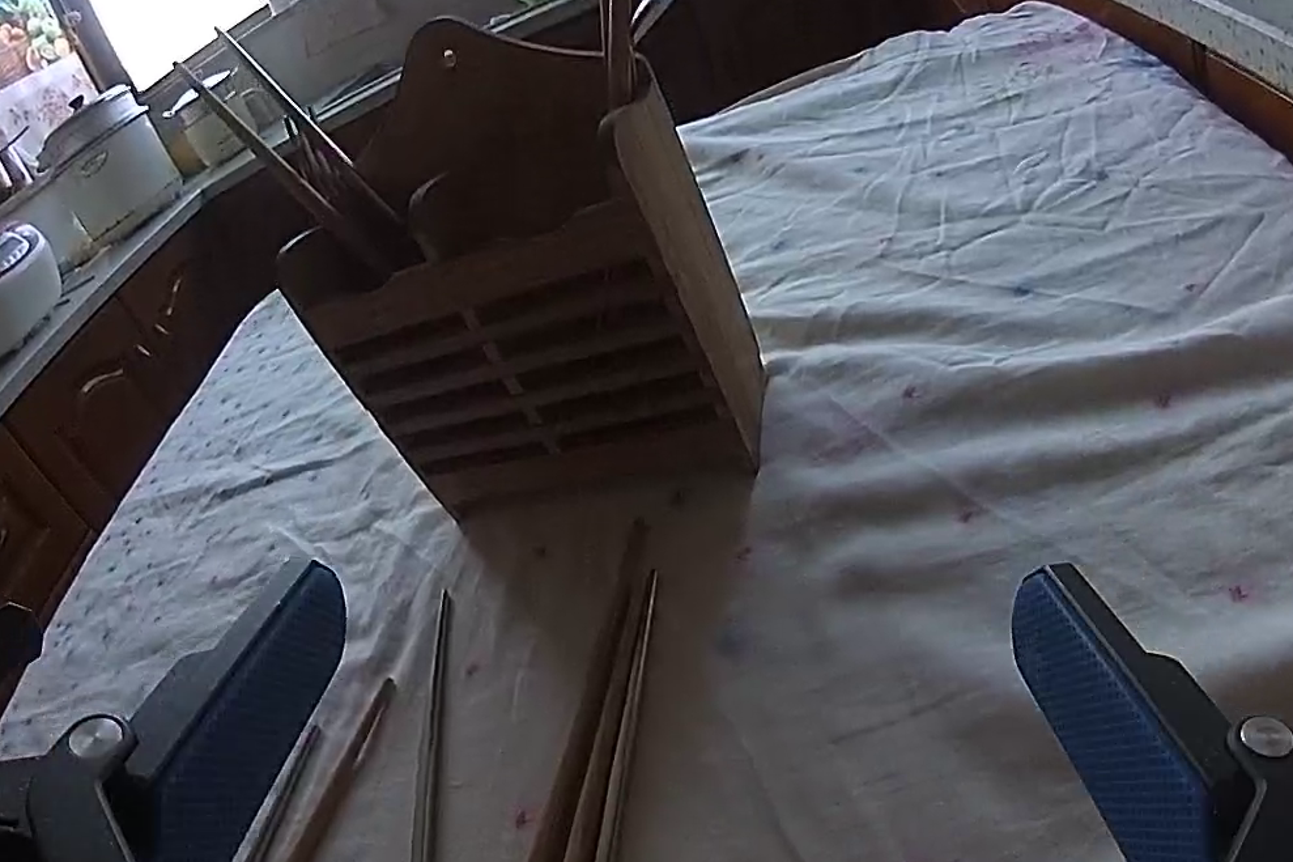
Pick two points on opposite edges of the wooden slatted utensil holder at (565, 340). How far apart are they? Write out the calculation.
True span ≈ 18.8 cm
Edge pixels: (414, 36), (585, 487)
Apparent span = sqrt((585 - 414)^2 + (487 - 36)^2) = 482 px
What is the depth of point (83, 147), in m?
1.321
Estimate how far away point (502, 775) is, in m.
0.221
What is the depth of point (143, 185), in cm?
143.6
